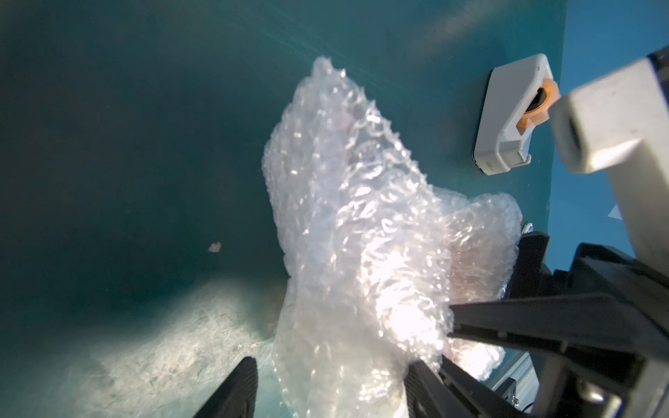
In the photo, the white tape dispenser is found to the right of the gripper.
To be level with the white tape dispenser, the gripper must still advance 20.6 cm.
